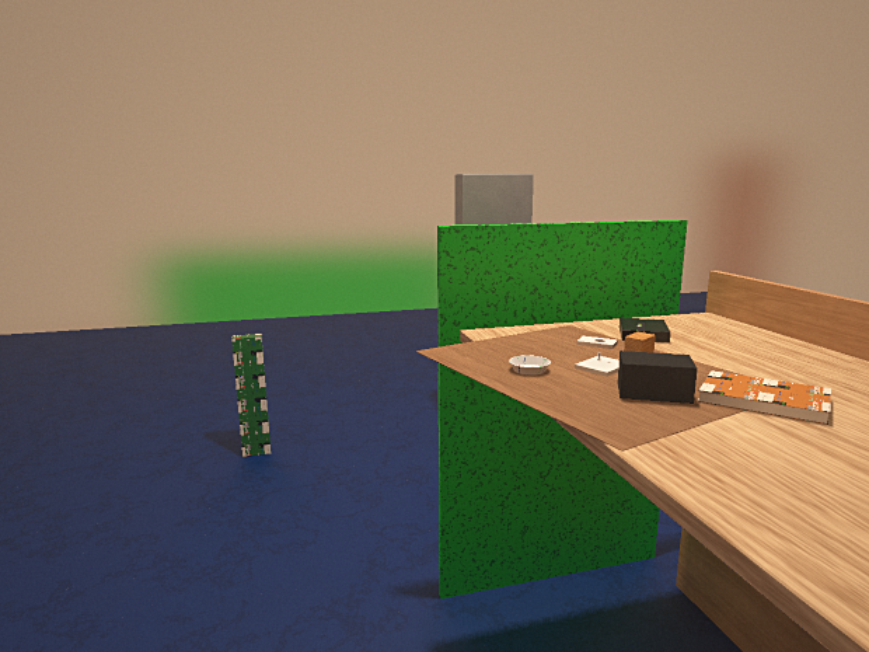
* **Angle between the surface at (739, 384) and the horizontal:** 0 degrees
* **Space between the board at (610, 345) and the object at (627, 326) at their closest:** 3 centimeters
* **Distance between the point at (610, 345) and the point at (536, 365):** 21 centimeters
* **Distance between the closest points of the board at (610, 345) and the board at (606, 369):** 9 centimeters
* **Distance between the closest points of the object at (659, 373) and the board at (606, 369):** 4 centimeters
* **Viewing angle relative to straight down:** 76 degrees
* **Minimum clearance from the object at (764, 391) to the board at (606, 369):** 14 centimeters
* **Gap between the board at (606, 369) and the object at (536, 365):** 5 centimeters
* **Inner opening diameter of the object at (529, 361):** 7 centimeters
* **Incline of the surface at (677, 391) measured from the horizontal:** 90 degrees
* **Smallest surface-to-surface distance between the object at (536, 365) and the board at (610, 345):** 18 centimeters
